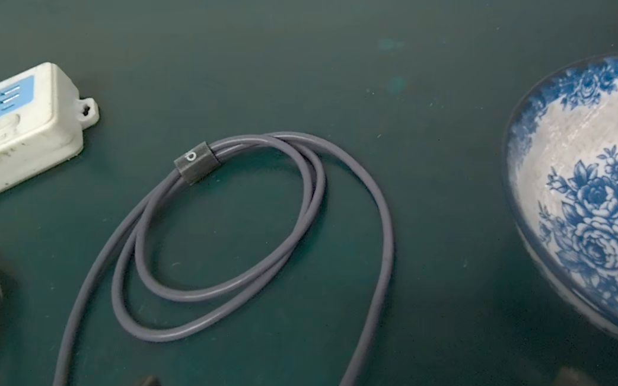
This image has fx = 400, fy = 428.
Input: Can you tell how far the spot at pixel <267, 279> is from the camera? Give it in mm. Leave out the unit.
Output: 205
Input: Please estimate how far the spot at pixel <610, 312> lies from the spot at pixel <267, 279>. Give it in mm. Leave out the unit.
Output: 144
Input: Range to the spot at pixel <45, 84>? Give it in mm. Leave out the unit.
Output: 310
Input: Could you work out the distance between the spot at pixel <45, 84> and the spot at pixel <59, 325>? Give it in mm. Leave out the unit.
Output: 174
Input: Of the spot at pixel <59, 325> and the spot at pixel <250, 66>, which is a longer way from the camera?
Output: spot at pixel <250, 66>
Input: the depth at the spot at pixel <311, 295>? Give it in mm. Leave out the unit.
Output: 196
